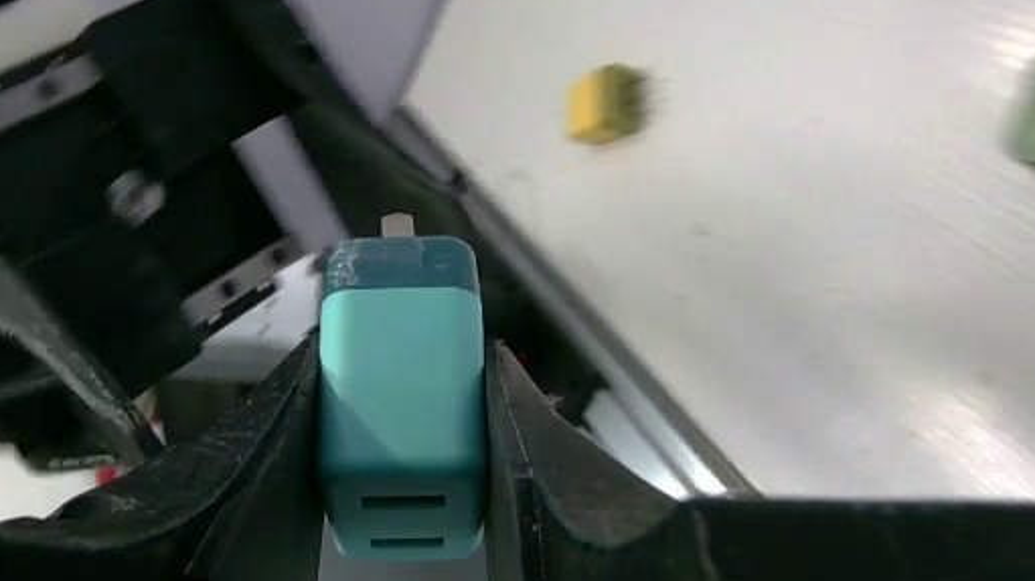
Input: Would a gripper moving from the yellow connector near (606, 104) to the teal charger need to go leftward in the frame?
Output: yes
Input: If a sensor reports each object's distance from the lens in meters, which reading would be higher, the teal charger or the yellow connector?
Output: the yellow connector
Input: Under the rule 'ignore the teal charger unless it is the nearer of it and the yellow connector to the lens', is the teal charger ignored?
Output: no
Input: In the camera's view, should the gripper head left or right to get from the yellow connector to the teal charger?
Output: left
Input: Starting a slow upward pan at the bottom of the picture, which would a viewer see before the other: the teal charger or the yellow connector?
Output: the teal charger
